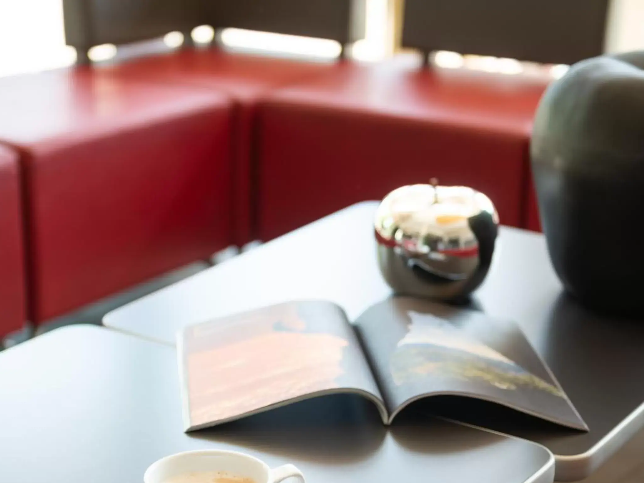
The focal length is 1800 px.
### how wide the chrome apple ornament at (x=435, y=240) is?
approx. 0.4 ft

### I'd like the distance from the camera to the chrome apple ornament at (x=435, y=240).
approx. 6.2 ft

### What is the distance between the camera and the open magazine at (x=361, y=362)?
approx. 5.6 ft

